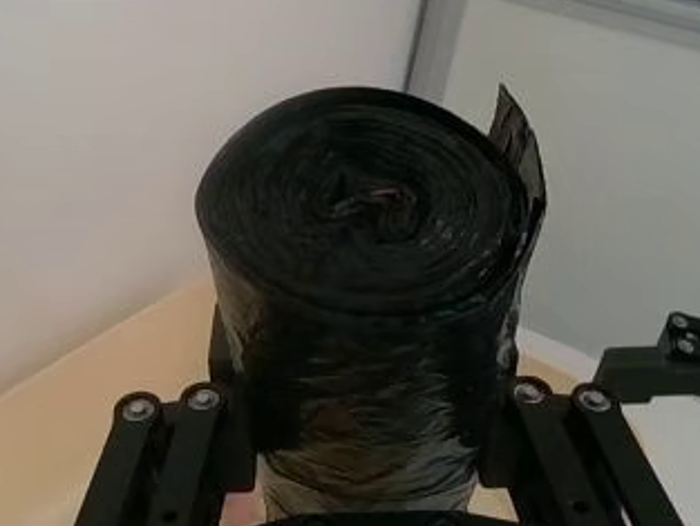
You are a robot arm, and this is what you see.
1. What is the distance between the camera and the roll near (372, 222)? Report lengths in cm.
13.5
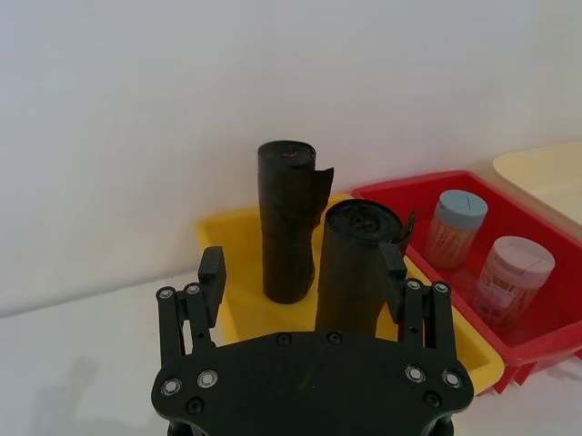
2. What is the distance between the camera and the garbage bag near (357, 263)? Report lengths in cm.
21.1
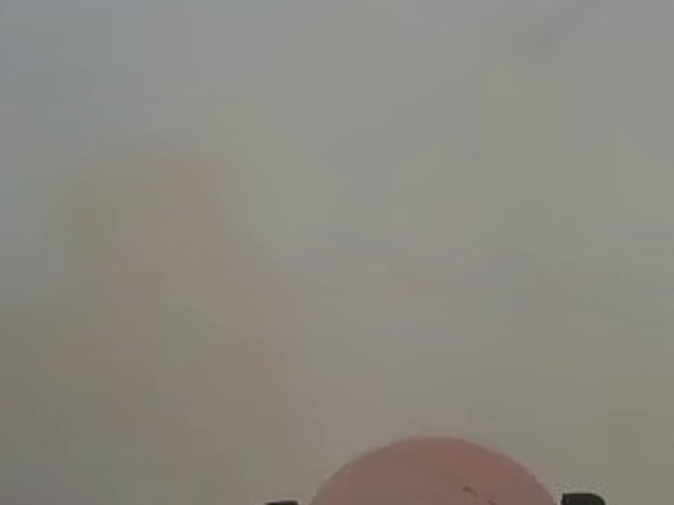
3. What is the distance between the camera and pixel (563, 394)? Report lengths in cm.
30.9
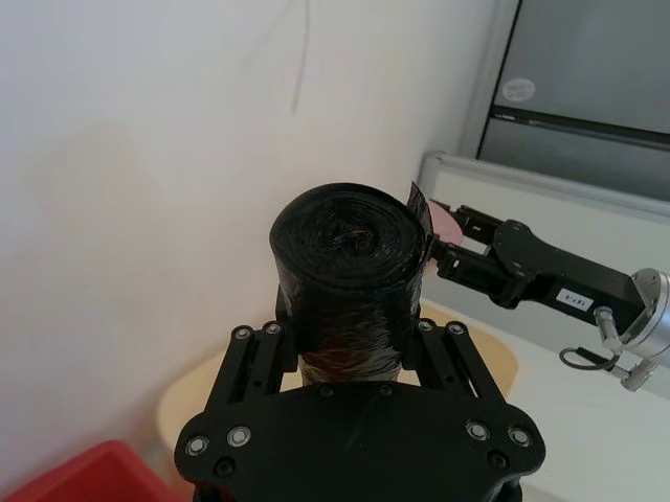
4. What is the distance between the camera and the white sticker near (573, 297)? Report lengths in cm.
25.3
